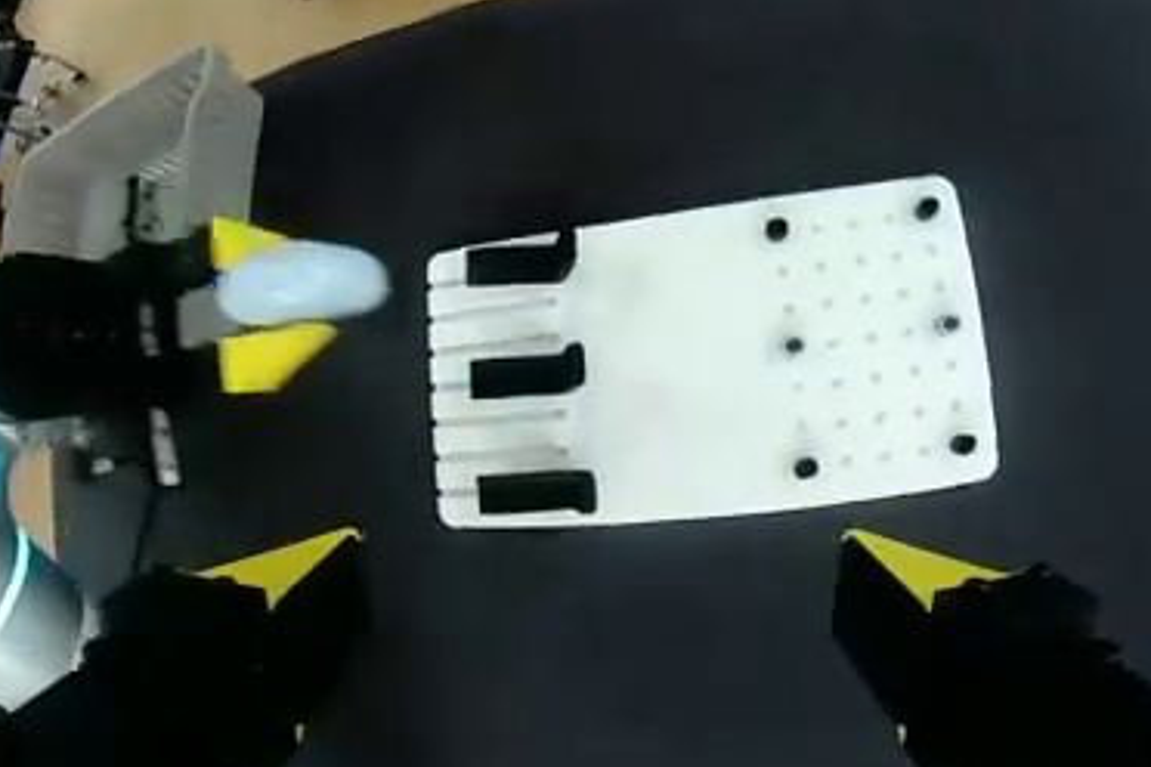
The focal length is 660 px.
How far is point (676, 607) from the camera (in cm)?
31.2
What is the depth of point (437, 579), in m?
0.345
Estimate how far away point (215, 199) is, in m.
0.390
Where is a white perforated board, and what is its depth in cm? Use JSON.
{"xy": [697, 415], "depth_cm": 32.3}
